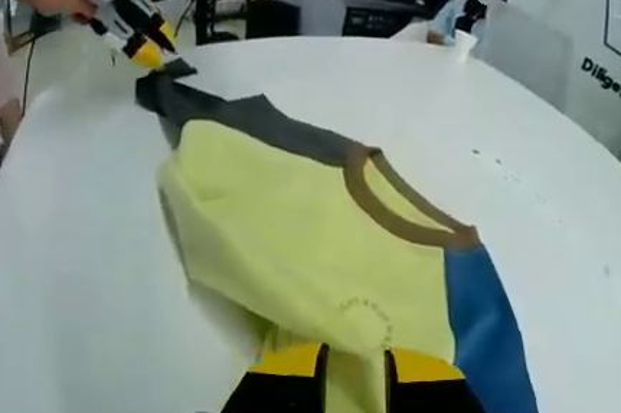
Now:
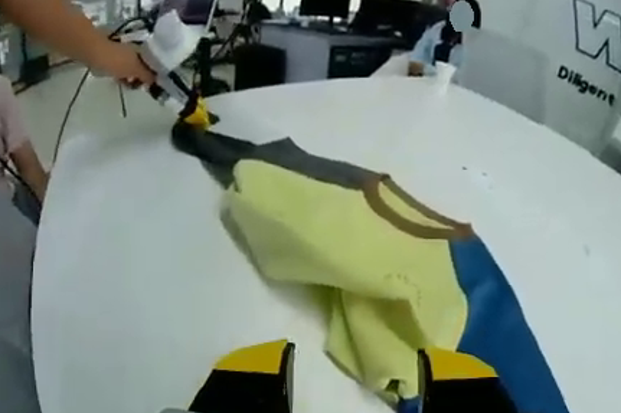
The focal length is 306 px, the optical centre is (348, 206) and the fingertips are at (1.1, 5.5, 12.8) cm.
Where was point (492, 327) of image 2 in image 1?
[484, 380]
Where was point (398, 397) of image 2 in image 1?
out of view
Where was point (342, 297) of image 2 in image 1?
[277, 337]
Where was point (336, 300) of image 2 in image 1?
[269, 341]
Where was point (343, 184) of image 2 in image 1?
[319, 159]
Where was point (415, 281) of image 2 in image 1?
[387, 310]
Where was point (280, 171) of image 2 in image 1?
[238, 138]
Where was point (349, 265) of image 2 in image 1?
[297, 285]
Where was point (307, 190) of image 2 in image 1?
[268, 165]
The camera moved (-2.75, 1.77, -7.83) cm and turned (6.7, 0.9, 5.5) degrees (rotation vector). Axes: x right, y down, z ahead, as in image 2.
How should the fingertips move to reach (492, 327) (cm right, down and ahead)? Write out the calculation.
Match in image 1: (484, 380)
Lens distortion: too large to triangulate
Depth ≈ 22.5 cm
Right of the camera ≈ 12.2 cm
Down from the camera ≈ 10.3 cm
Offset = (right, down, depth) - fingertips = (12.2, 10.3, 22.5) - (1.1, 5.5, 12.8) = (11.1, 4.8, 9.7) cm
Between the fingers? no
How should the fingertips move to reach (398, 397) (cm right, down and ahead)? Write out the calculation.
Match in image 1: out of view, so can't triangulate
Depth ≈ 17.1 cm
Right of the camera ≈ 3.3 cm
Down from the camera ≈ 12.6 cm
Offset = (right, down, depth) - fingertips = (3.3, 12.6, 17.1) - (1.1, 5.5, 12.8) = (2.2, 7.1, 4.3) cm
Between the fingers? no
